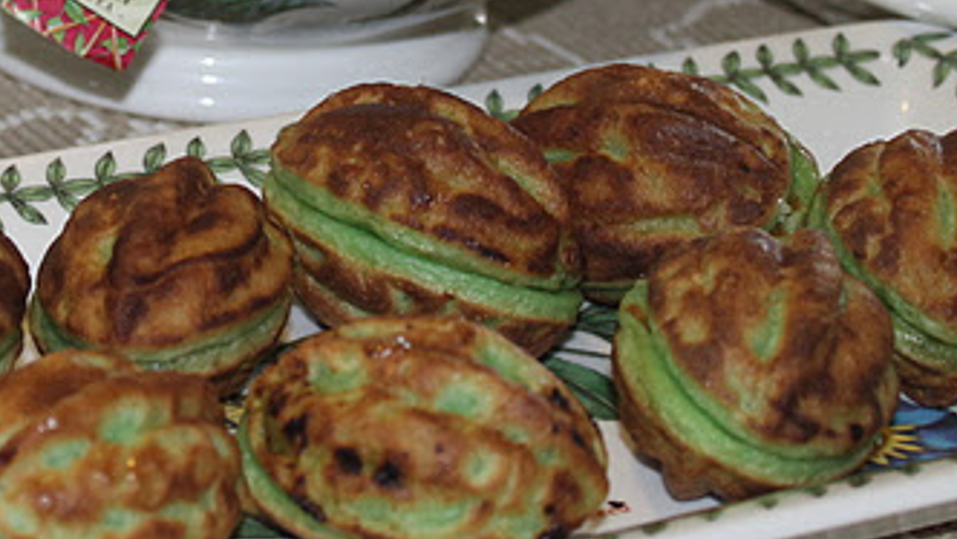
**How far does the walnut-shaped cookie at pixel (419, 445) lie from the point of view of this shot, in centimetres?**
about 58.0 cm

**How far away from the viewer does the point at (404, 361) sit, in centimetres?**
about 59.0 cm

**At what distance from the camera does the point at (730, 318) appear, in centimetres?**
about 60.1 cm

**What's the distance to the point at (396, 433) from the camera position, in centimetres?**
about 58.2 cm

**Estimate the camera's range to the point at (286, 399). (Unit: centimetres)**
about 59.5 cm

